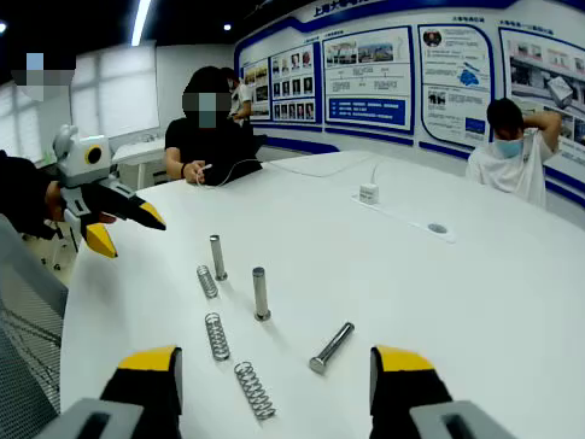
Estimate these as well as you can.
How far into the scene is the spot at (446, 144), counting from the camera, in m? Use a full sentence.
In this image, the depth of the spot at (446, 144) is roughly 1.833m.

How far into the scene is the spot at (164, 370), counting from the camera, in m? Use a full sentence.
In this image, the depth of the spot at (164, 370) is roughly 0.073m.

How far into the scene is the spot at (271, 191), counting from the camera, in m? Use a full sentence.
In this image, the depth of the spot at (271, 191) is roughly 0.626m.

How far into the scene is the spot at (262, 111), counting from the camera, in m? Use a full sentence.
In this image, the depth of the spot at (262, 111) is roughly 3.980m.

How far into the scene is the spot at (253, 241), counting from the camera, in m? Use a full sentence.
In this image, the depth of the spot at (253, 241) is roughly 0.392m.

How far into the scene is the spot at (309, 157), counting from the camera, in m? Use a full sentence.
In this image, the depth of the spot at (309, 157) is roughly 1.037m.

